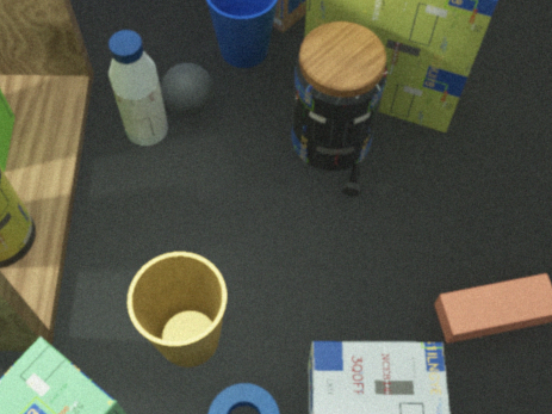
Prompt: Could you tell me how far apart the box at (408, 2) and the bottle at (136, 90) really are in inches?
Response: roughly 10.6 inches

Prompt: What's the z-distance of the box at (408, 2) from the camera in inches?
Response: Somewhere near 26.2 inches.

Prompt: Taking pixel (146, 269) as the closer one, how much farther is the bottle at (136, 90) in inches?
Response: Something like 3.7 inches.

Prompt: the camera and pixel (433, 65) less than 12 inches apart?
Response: no

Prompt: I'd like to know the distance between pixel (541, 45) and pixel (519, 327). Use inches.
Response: It comes to 14.0 inches.

